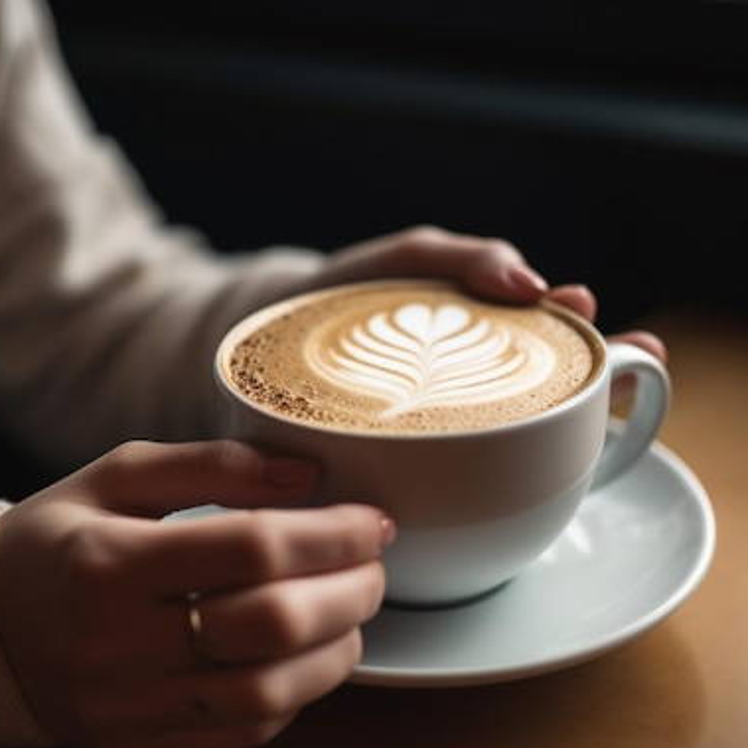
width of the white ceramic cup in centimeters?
11.2 cm

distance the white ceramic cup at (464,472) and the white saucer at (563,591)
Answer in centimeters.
6.5 cm

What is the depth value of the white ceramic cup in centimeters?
46.0 cm

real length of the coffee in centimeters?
10.8 cm

